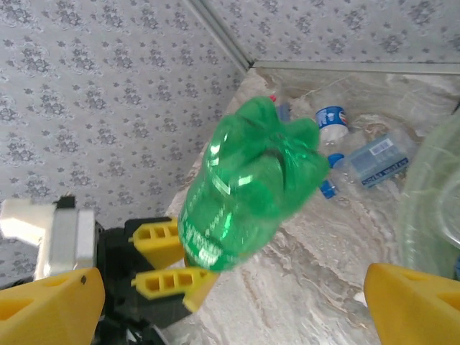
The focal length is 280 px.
The straight-line distance between the gripper tips and the green bottle at (262, 165) is 0.052 meters.
